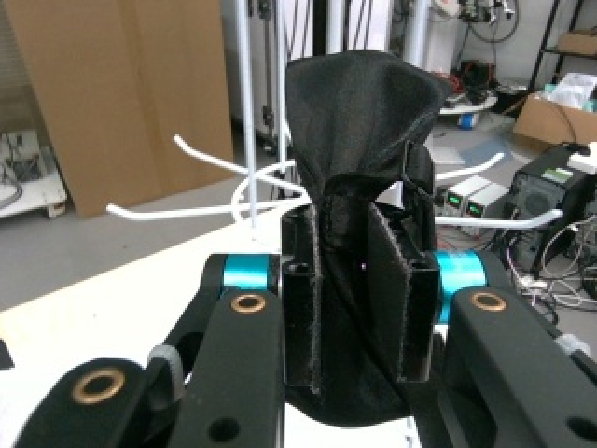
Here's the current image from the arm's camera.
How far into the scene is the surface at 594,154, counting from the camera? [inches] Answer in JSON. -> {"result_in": 54.1}
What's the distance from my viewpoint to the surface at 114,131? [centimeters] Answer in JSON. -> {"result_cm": 177.9}
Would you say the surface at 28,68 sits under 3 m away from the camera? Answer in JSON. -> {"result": true}
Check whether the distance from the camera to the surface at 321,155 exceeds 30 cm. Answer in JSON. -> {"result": false}
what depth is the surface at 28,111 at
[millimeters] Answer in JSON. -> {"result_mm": 2115}
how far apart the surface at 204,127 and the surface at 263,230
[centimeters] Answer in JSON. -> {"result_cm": 153.1}
